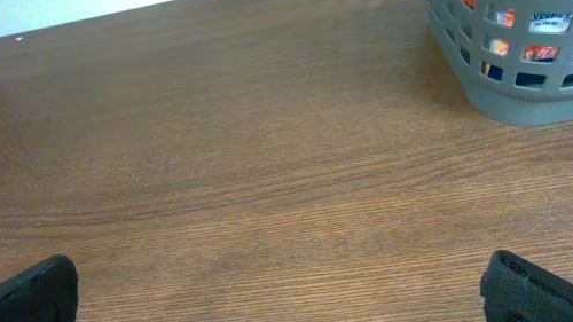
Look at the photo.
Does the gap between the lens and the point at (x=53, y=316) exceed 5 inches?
Nope
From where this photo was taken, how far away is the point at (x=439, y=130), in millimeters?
Maybe 299 millimeters.
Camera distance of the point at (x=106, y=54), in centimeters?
Approximately 50.4 centimeters.
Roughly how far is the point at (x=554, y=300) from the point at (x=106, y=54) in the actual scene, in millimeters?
552 millimeters
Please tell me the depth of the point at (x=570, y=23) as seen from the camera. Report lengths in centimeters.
The camera is 20.2 centimeters from the point at (x=570, y=23).
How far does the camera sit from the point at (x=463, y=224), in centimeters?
About 24.3 centimeters from the camera.
